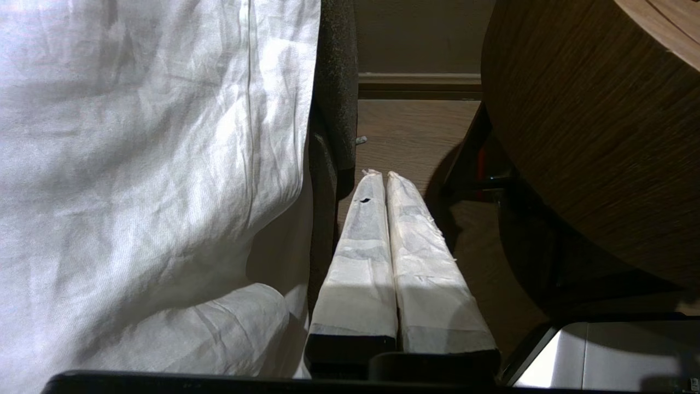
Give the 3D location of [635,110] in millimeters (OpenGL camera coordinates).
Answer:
(148, 47, -182)

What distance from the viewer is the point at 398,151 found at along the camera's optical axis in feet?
2.582

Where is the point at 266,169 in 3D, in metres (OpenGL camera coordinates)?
(-0.046, 0.016, -0.190)

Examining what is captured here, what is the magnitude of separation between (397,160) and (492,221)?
24.0 cm

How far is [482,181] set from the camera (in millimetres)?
737

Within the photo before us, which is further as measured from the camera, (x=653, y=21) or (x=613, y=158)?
(x=613, y=158)

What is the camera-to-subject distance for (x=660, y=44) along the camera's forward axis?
154 mm

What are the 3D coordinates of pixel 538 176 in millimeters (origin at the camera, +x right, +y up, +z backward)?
(153, 19, -286)

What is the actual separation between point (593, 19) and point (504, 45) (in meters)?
0.102

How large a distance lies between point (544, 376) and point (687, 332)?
0.179 m

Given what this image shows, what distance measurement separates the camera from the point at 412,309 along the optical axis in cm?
7.9

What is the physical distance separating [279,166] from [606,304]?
21.06 inches

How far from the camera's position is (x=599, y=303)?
0.514 m

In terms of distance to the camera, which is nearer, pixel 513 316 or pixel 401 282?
pixel 401 282

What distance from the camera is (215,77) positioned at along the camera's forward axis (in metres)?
0.178

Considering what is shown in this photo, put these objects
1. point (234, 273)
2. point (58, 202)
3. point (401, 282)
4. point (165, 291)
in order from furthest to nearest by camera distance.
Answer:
point (234, 273) > point (165, 291) > point (58, 202) > point (401, 282)

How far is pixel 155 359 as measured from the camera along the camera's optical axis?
0.138 metres

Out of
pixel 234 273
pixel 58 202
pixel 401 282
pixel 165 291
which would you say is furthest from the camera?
pixel 234 273

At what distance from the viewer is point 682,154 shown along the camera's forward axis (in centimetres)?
17.6

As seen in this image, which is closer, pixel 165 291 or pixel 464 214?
pixel 165 291

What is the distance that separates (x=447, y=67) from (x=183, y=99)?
0.705 m

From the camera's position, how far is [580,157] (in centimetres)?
23.5

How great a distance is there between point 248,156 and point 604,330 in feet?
1.576
